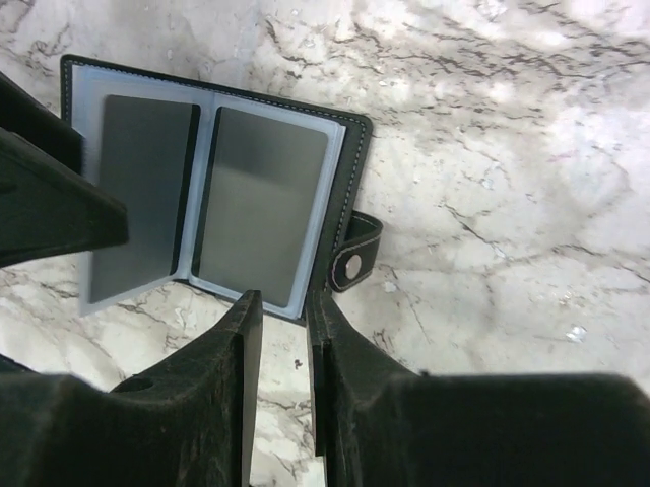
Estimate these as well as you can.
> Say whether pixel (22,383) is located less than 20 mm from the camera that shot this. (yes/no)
no
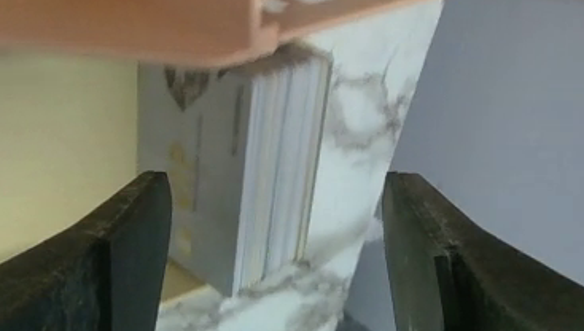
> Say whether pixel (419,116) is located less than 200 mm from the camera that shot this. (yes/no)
no
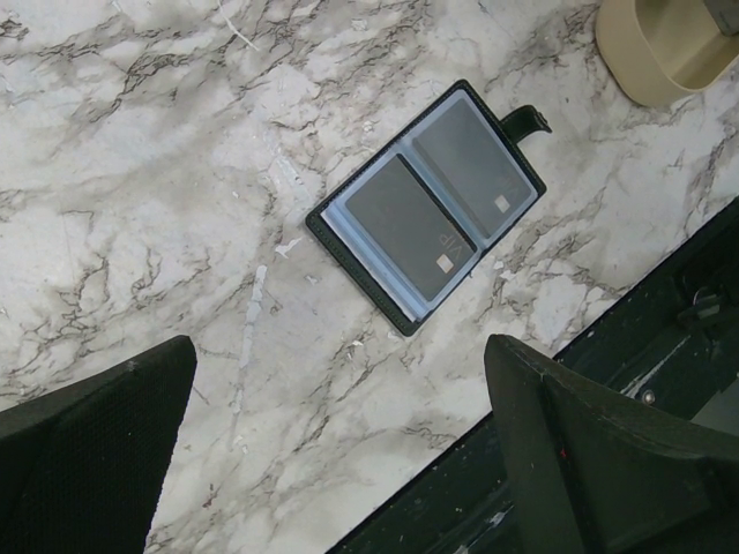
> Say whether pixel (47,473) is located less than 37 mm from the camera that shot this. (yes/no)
no
